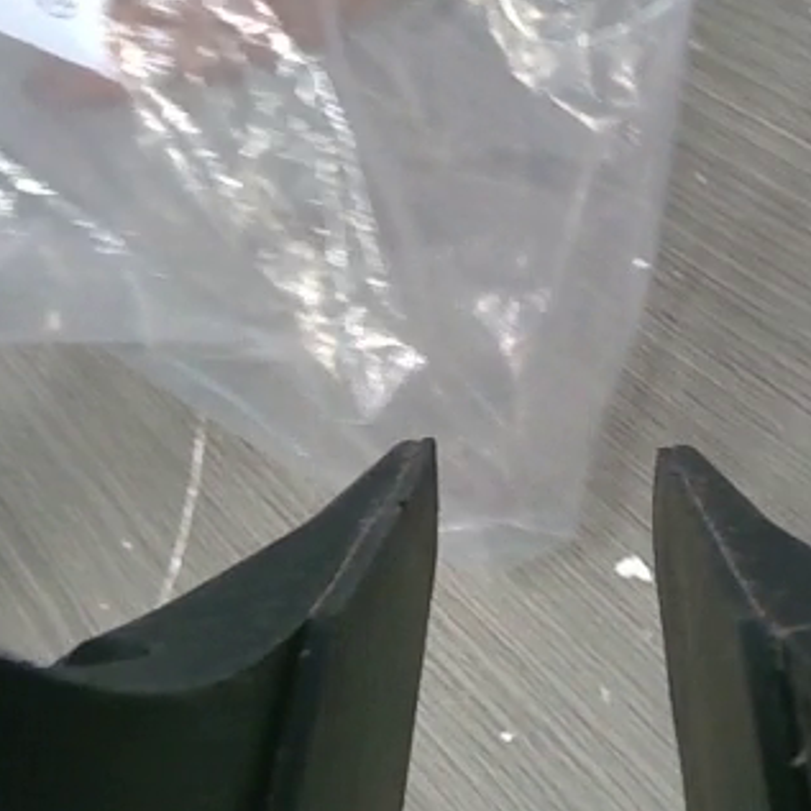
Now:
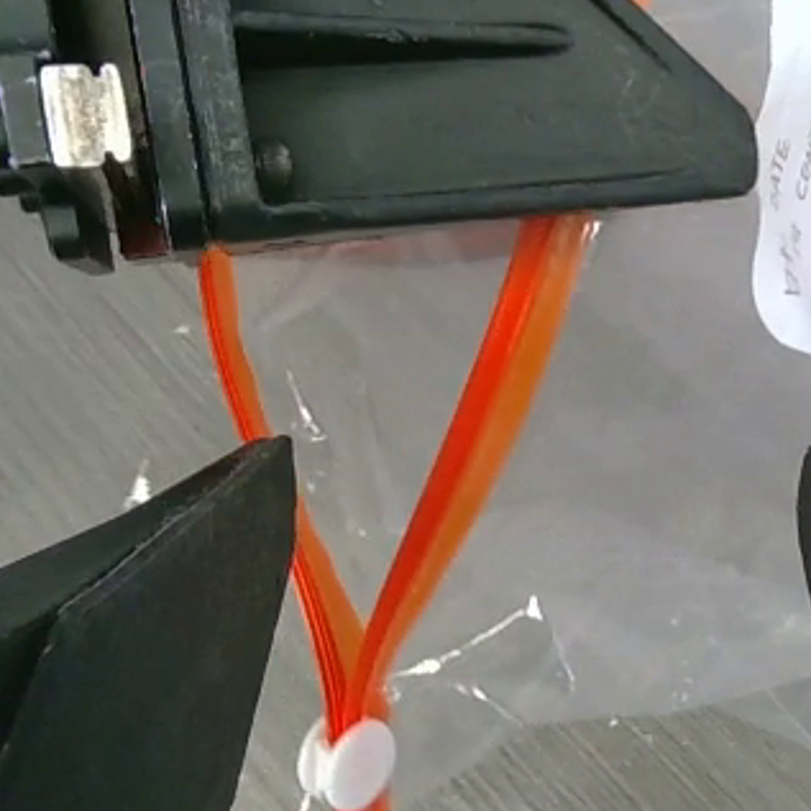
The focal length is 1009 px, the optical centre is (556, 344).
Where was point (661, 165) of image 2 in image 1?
moved
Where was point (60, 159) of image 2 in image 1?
moved
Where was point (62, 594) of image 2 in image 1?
on the gripper
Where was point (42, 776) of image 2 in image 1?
on the gripper
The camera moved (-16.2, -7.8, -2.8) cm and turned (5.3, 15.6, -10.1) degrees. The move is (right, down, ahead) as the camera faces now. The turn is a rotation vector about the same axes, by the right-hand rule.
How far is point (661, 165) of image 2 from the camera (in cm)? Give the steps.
In image 1: it moved, so can't triangulate
Estimated depth ~ 14.3 cm
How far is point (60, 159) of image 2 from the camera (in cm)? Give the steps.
In image 1: it moved, so can't triangulate
Estimated depth ~ 9.4 cm
